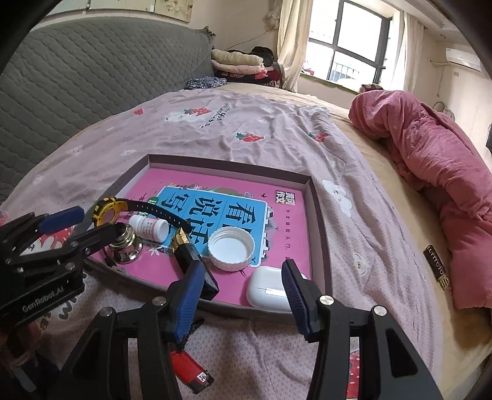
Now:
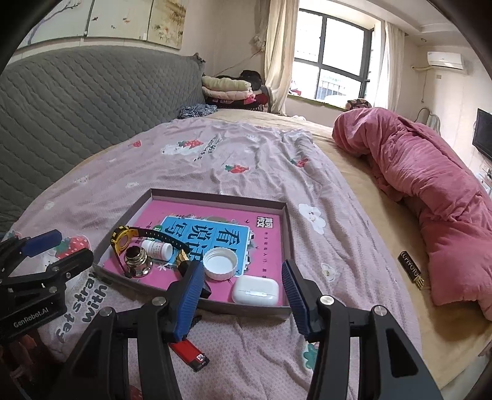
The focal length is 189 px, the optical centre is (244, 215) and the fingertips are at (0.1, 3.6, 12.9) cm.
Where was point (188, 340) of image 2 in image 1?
[186, 352]
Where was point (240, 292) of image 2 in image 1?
[256, 290]
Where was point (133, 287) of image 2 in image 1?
[118, 278]
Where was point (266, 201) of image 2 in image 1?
[286, 172]
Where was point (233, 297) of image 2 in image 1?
[248, 296]
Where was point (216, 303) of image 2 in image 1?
[224, 306]
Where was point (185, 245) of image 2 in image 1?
[185, 222]
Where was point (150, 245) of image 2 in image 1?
[140, 221]
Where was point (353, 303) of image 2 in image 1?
[387, 303]
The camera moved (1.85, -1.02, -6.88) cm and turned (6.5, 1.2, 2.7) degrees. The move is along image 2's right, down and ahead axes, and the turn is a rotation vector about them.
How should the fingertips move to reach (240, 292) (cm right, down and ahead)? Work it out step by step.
Match in image 1: (256, 290)
Lens distortion: small
With the camera's turn undone = (256, 290) rotated by (-6.5, -1.2, -2.7) degrees = (257, 315)
Disparity in y = 315 - 292 = 23 px
Pixels from centre = 315 - 215 = 100 px
Depth = (focal length × move down - pixels from centre × move ahead) / disparity = (189 × (-1.02) - 100 × (-6.88)) / 23 = (-192.78 - (-688)) / 23 = 495.22 / 23 = 21.5 cm
Right of the camera ≈ -0.5 cm
Down from the camera ≈ 9.3 cm
Offset = (right, down, depth) - fingertips = (-0.5, 9.3, 21.5) - (0.1, 3.6, 12.9) = (-0.6, 5.7, 8.6) cm
Is that point where the fingertips would close? no
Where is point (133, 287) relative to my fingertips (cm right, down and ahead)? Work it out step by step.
Match in image 1: (118, 278)
Lens distortion: too large to triangulate
Depth ≈ 21.5 cm
Right of the camera ≈ -15.3 cm
Down from the camera ≈ 9.9 cm
Offset = (right, down, depth) - fingertips = (-15.3, 9.9, 21.5) - (0.1, 3.6, 12.9) = (-15.4, 6.3, 8.6) cm
Is that point where the fingertips would close? no
